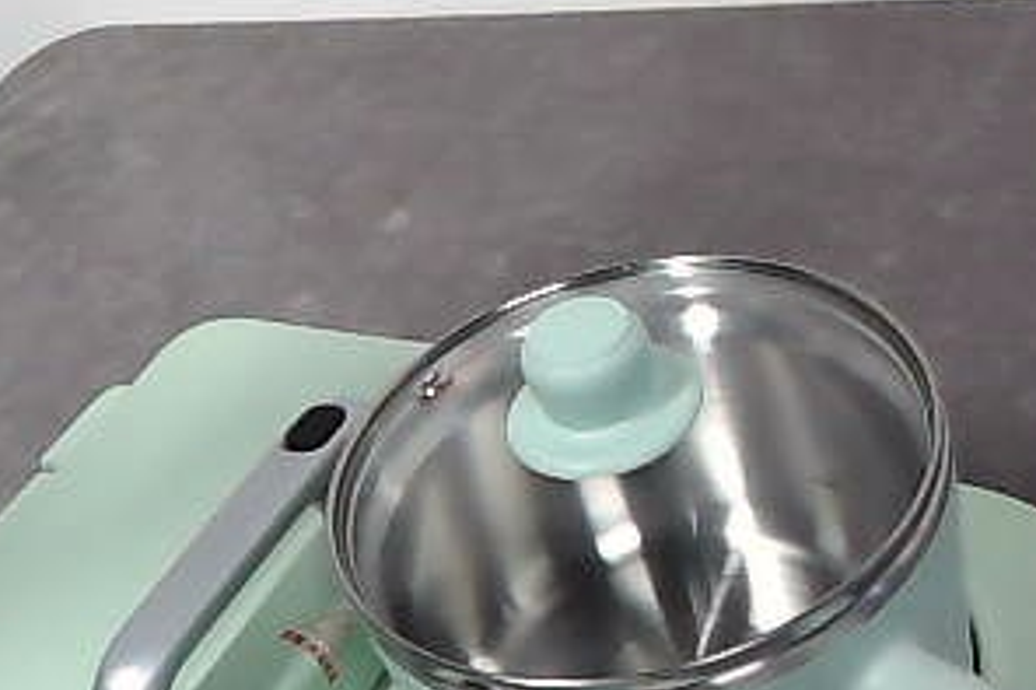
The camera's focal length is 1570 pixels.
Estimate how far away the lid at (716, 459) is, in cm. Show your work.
Real size ≈ 15.3 cm
Edge pixels: (343, 580), (933, 389)
Apparent size = sqrt((933 - 343)^2 + (580 - 389)^2) = 620 px
Depth = focal length * real size / apparent size = 1570 * 15.3 / 620 = 38.7 cm
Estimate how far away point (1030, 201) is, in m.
0.642
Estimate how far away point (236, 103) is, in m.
0.965
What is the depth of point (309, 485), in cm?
47.3
